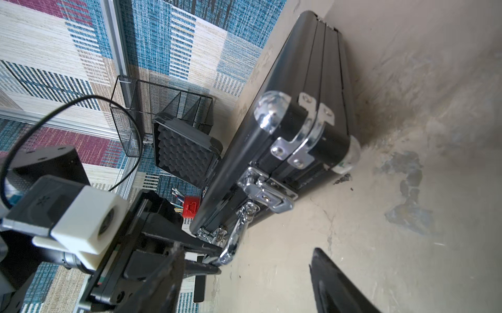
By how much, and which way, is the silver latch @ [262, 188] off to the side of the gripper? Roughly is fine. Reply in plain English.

It comes to 1 centimetre to the right.

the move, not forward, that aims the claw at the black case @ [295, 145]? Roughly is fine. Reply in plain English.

3 centimetres to the right and 5 centimetres up should do it.

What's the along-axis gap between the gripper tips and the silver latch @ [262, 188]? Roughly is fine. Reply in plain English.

5 centimetres along the approach axis.

